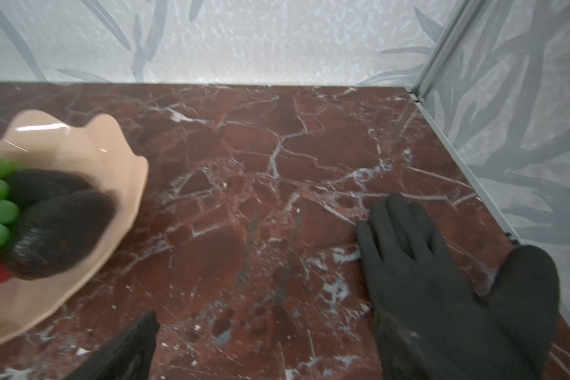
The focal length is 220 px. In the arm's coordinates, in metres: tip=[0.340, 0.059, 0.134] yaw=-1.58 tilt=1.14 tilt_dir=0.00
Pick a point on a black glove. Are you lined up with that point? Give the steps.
Black glove: pixel (430, 286)
Spot straight below the gripper: (260, 351)
Error right in the picture ~ 0.161 m
Error up in the picture ~ 0.046 m
Picture right, in the arm's axes = (cos(yaw), sin(yaw)) = (cos(-1.58), sin(-1.58)) = (-0.009, -1.000)
Picture up, in the arm's axes = (-sin(yaw), cos(yaw)) = (1.000, -0.009)
Move = error right * picture right + error up * picture up = 0.161 * (-0.009, -1.000) + 0.046 * (1.000, -0.009) = (0.045, -0.161) m
New position = tip + move = (0.340, 0.059) + (0.045, -0.161) = (0.385, -0.102) m
Distance to move = sqrt(0.045**2 + (-0.161)**2) = 0.167 m
Lined up (within 0.02 m)? 0.167 >= 0.02, so no
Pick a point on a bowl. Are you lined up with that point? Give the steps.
Bowl: pixel (100, 151)
Spot straight below the gripper: (260, 351)
Error right in the picture ~ -0.199 m
Error up in the picture ~ 0.191 m
Picture right, in the arm's axes = (cos(yaw), sin(yaw)) = (cos(-1.58), sin(-1.58)) = (-0.009, -1.000)
Picture up, in the arm's axes = (-sin(yaw), cos(yaw)) = (1.000, -0.009)
Move = error right * picture right + error up * picture up = -0.199 * (-0.009, -1.000) + 0.191 * (1.000, -0.009) = (0.193, 0.197) m
New position = tip + move = (0.340, 0.059) + (0.193, 0.197) = (0.533, 0.256) m
Distance to move = sqrt(0.193**2 + 0.197**2) = 0.276 m
Lined up (within 0.02 m)? 0.276 >= 0.02, so no
